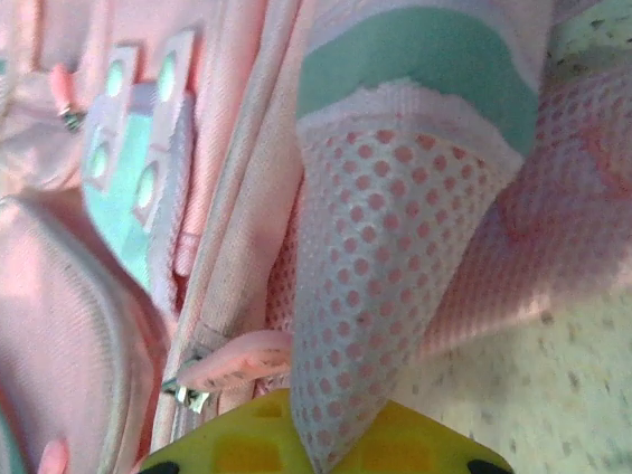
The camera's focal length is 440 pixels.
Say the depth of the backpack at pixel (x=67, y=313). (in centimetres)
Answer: ~18.8cm
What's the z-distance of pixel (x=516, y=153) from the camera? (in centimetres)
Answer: ~6.9cm
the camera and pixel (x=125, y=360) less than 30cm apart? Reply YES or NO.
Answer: YES
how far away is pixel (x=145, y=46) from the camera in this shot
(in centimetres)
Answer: ~17.2cm
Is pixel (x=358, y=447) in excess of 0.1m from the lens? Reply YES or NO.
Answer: NO
